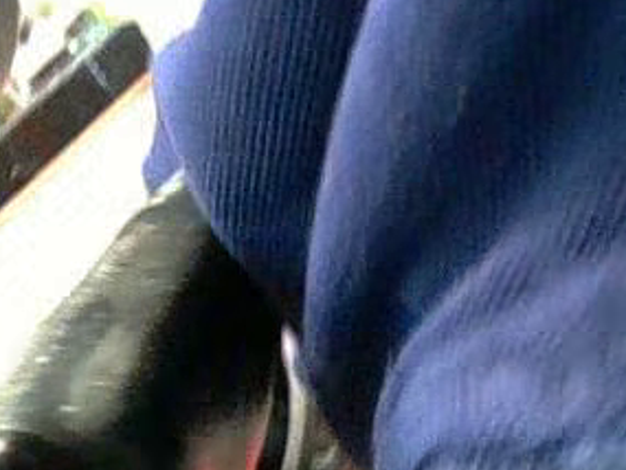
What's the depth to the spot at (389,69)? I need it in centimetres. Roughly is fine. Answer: 6 centimetres
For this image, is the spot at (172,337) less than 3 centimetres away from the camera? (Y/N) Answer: N
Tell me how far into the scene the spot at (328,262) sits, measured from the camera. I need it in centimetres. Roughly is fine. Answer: 7 centimetres
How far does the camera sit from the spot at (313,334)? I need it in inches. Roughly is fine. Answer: 3 inches
